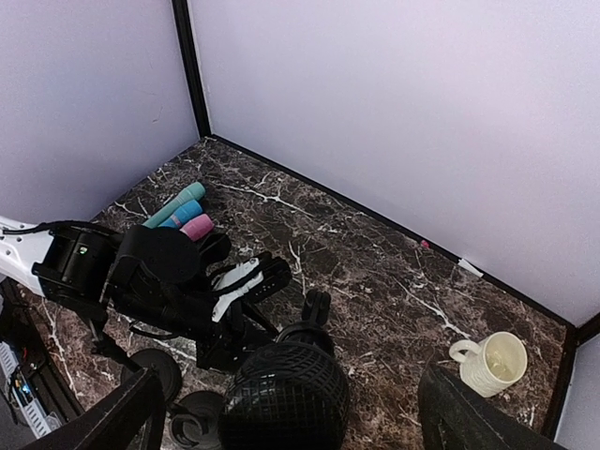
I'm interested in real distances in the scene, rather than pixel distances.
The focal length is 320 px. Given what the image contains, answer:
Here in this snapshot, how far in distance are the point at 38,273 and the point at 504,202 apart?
0.691 metres

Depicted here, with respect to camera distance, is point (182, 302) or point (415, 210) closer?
point (182, 302)

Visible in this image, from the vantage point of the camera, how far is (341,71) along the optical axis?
56.2 cm

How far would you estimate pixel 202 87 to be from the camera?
0.865 meters

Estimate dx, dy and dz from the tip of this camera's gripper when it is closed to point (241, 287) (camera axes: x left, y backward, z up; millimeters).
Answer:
(52, -232, -12)

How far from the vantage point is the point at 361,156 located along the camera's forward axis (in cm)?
66.8

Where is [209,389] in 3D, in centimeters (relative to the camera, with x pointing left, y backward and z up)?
(13.6, -47.6, -27.2)

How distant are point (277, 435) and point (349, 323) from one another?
19.62 inches

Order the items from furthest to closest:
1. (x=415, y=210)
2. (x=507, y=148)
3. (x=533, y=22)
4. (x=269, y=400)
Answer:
(x=415, y=210), (x=507, y=148), (x=533, y=22), (x=269, y=400)

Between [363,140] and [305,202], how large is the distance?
204 mm

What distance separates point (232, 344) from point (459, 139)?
1.582 feet

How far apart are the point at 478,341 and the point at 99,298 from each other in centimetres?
61.2

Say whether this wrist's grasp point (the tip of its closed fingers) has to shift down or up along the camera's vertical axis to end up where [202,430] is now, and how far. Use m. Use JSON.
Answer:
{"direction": "down", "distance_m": 0.265}

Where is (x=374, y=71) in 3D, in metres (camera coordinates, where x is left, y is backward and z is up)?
(-0.149, -0.520, 0.276)

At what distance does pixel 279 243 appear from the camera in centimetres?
67.6

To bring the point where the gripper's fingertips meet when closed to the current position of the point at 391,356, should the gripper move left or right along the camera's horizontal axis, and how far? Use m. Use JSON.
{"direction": "right", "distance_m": 0.173}

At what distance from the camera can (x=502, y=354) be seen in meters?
0.450

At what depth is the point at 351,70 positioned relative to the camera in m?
0.548

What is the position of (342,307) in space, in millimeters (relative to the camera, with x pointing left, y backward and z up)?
(-94, -576, -150)

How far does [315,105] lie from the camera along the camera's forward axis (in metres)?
0.657

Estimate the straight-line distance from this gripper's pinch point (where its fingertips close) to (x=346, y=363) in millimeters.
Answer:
461

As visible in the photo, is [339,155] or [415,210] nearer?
[415,210]

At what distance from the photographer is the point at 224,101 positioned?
0.845 meters

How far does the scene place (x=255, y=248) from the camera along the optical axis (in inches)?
26.30

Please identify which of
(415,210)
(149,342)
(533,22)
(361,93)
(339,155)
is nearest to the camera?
(533,22)

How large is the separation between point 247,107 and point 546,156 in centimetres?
69.2

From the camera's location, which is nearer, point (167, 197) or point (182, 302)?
point (182, 302)
